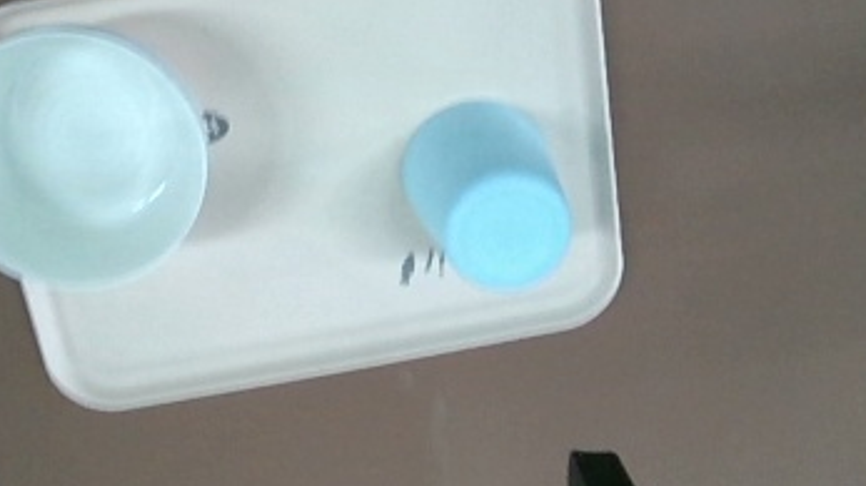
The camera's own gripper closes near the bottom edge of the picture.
Compute the lateral displacement of the light blue cup at pixel <480, 183> from the center of the fingertips. (in inches) No need to be exact.
Right by 3 inches

how far till the fingertips are even with the light blue cup at pixel <480, 183>
(in inches) No need to be exact.
Approx. 10 inches

Please report the left/right offset of the white bowl at pixel <66, 135> from the gripper. (in inches) No need to be exact.
Left by 5 inches

would 30 inches of forward travel leave the gripper short of the white bowl at pixel <66, 135>
Yes or no?
No

